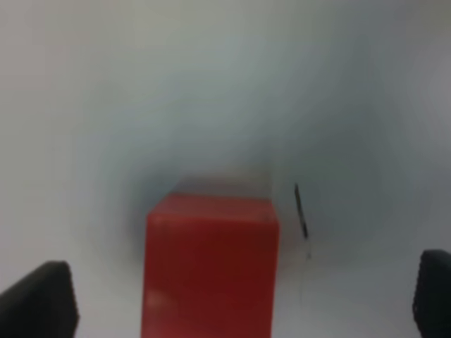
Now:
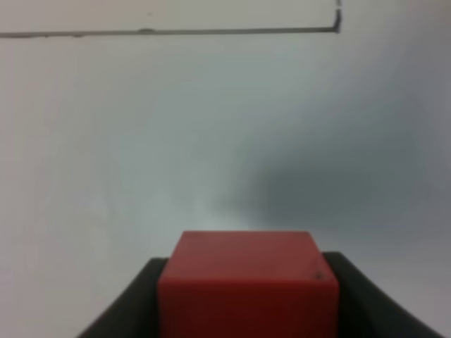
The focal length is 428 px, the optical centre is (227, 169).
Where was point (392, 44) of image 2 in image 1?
out of view
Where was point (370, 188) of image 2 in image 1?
out of view
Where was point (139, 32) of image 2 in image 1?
out of view
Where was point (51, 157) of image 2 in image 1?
out of view
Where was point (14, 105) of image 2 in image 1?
out of view
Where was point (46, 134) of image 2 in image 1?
out of view
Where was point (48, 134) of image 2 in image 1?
out of view
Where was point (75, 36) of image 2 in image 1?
out of view
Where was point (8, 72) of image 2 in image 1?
out of view
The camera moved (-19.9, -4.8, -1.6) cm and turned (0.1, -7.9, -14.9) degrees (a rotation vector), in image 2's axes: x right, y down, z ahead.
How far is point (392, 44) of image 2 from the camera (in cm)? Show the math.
Match in image 1: out of view, so can't triangulate
Estimated depth ~ 20.0 cm
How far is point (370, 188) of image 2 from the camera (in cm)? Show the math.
Match in image 1: out of view, so can't triangulate
Estimated depth ~ 20.4 cm
